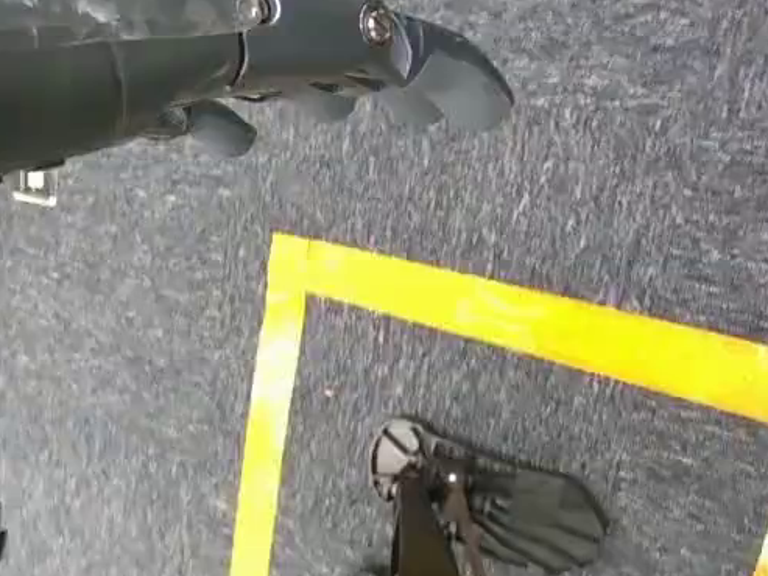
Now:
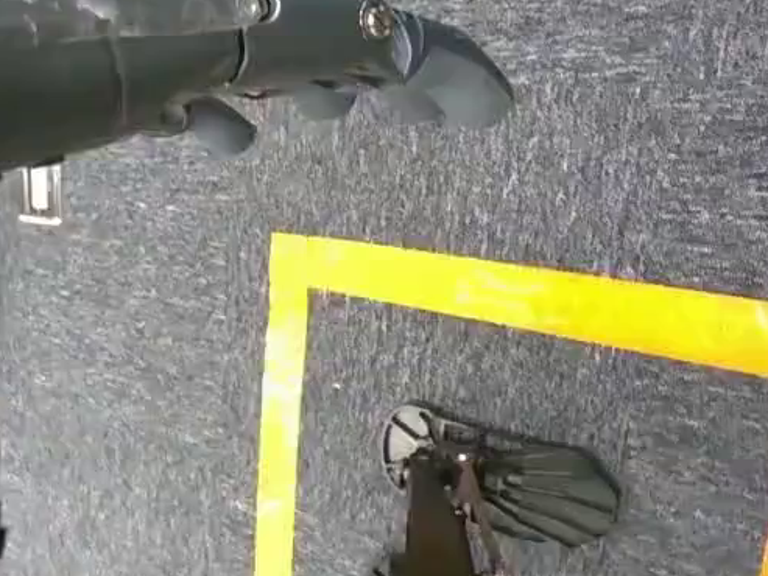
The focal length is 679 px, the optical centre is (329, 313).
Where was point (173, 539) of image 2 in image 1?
[149, 532]
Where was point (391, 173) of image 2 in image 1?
[401, 184]
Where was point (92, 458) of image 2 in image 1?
[71, 444]
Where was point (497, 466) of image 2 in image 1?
[486, 488]
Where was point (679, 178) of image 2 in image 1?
[693, 215]
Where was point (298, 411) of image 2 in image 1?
[286, 415]
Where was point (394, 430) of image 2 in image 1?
[384, 443]
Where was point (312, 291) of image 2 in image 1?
[310, 296]
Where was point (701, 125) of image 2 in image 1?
[720, 164]
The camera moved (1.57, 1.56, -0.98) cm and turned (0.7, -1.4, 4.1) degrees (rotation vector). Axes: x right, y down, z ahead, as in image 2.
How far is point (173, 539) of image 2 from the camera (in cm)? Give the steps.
In image 1: (149, 532)
Lens distortion: small
Without the rotation = (149, 532) rotated by (-0.7, 1.4, -4.1) degrees = (182, 552)
Parallax in y = 552 - 539 = 13 px
Pixels from centre = 552 - 313 = 239 px
Depth = (focal length * move down - pixels from centre * move ahead) / parallax = (679 * 1.56 - 239 * (-0.98)) / 13 = (1059.24 - (-234.22)) / 13 = 1293.46 / 13 = 99.5 cm
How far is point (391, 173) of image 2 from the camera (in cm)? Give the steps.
In image 1: (401, 184)
Lens distortion: small
Without the rotation = (401, 184) rotated by (-0.7, 1.4, -4.1) degrees = (408, 187)
Parallax in x = 408 - 391 = 17 px
Pixels from centre = 408 - 329 = 79 px
Depth = (focal length * move right - pixels from centre * move ahead) / parallax = (679 * 1.57 - 79 * (-0.98)) / 17 = (1066.03 - (-77.42)) / 17 = 1143.45 / 17 = 67.3 cm
